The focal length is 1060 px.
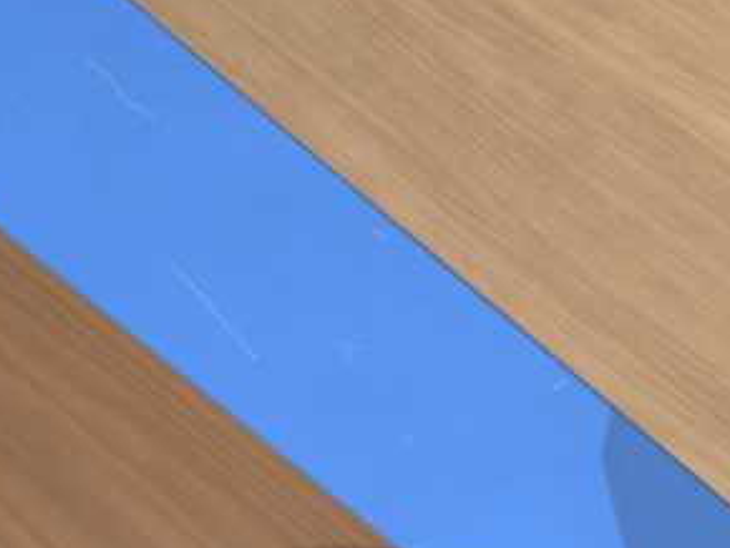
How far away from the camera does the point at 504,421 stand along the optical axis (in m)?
0.28

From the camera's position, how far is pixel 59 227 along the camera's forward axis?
0.33 meters

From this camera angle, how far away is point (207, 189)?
32.6cm

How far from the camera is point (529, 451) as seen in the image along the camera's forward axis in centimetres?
27.9

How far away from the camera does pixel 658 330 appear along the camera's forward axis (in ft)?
3.15

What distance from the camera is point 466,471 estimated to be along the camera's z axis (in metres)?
0.28
